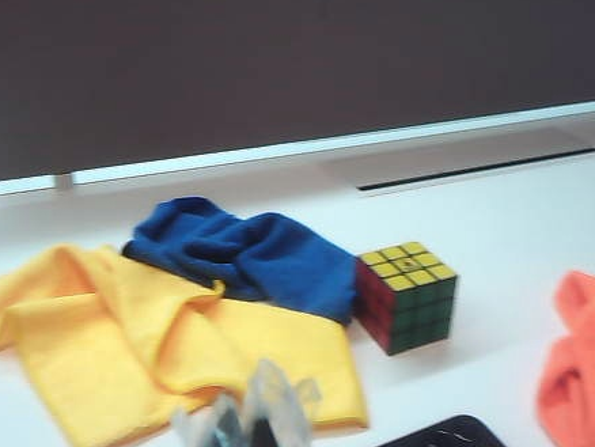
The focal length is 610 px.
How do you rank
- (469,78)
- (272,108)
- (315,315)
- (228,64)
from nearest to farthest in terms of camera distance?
1. (315,315)
2. (228,64)
3. (272,108)
4. (469,78)

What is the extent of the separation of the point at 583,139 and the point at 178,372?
70.9 cm

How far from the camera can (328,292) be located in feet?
1.63

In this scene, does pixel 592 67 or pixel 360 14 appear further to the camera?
pixel 592 67

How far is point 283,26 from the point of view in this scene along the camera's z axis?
719 millimetres

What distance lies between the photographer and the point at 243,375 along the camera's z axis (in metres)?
0.41

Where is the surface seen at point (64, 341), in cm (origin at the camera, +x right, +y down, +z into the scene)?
(-17.3, 8.8, 46.8)

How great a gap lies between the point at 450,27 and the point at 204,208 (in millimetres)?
421

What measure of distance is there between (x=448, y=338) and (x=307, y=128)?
0.39 meters

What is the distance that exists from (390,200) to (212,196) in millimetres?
204

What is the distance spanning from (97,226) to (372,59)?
1.313 feet

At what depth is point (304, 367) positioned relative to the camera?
0.44 metres

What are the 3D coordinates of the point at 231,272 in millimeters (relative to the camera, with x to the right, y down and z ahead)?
(-55, 41, 515)

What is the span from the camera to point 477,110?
894mm

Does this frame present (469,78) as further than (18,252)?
Yes

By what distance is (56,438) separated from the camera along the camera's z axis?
397 mm

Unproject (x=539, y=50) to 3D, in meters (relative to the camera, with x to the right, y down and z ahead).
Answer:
(0.353, -0.251, 0.886)

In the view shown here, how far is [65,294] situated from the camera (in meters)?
0.50

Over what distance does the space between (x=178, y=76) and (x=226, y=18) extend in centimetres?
8.6

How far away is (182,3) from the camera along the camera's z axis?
66.4 cm

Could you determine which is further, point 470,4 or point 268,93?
point 470,4

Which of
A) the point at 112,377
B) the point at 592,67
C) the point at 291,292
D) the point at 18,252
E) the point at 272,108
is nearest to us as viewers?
the point at 112,377

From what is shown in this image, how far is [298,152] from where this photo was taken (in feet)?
2.70
